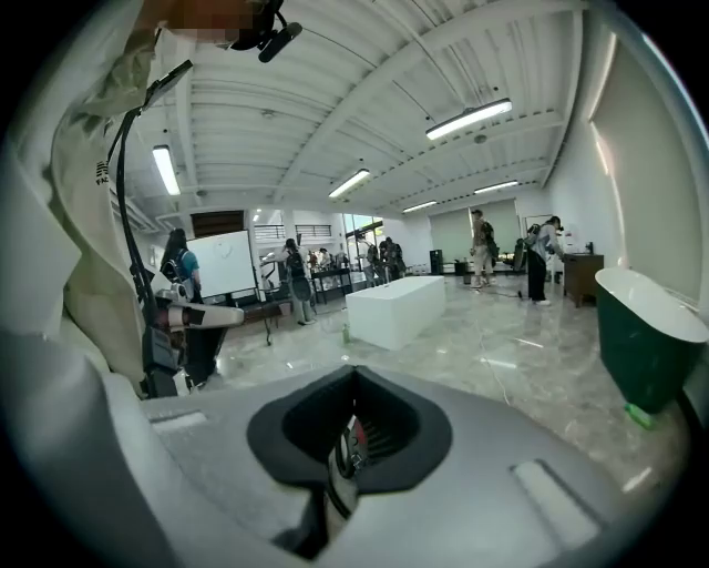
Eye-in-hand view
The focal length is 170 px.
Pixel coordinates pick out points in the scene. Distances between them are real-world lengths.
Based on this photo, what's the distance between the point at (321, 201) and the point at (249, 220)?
~1.93 m
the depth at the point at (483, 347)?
~1.35 m
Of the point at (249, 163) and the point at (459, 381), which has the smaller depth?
the point at (459, 381)
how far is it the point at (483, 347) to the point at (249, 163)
~4.17 m
